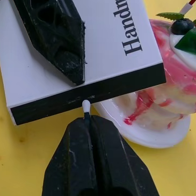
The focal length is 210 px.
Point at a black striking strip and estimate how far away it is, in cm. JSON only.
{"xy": [113, 88], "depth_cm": 10.8}
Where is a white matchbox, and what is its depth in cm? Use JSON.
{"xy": [105, 61], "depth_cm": 10.6}
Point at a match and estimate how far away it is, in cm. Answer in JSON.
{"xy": [85, 106], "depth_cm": 11.0}
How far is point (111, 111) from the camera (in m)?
0.18
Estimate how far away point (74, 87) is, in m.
0.11
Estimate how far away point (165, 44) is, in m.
0.15
